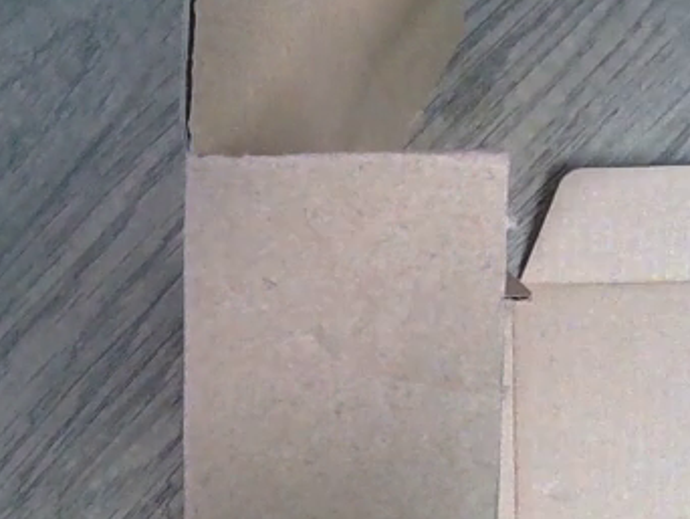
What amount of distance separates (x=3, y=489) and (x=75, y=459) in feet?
0.07

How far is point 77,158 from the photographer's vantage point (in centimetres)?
20.9

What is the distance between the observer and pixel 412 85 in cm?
19.9

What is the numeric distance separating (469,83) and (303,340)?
148mm

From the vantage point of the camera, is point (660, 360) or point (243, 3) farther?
point (660, 360)

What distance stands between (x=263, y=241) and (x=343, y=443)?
0.066 ft

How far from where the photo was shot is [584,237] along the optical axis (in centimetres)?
20.1

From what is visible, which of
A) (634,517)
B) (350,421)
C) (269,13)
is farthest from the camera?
(634,517)

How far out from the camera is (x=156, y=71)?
21.0 cm

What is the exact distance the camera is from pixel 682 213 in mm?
201

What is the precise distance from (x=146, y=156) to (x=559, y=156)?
0.10 meters

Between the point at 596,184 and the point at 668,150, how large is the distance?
20mm

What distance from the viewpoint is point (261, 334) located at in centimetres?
7.2

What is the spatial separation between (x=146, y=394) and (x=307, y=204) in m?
0.14

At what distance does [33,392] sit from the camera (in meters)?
0.20

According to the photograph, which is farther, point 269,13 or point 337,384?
point 269,13

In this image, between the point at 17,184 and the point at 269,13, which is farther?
the point at 17,184

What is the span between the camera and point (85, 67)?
0.21 metres

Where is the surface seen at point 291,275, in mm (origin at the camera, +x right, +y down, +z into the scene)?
(-5, 2, 73)

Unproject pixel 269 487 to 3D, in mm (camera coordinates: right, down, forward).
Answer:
(-7, 21, 71)

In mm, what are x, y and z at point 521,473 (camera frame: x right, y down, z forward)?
(45, 54, 196)

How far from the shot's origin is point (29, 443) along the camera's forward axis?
202 millimetres

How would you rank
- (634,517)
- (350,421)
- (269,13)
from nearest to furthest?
(350,421) → (269,13) → (634,517)
